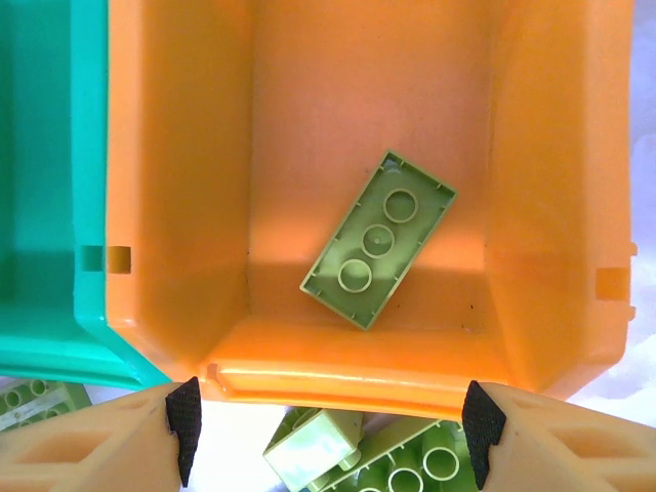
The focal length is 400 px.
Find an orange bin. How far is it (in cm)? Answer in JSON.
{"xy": [338, 369], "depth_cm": 13.0}
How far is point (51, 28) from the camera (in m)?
0.188
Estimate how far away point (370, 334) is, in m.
0.156
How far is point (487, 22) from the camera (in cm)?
15.8
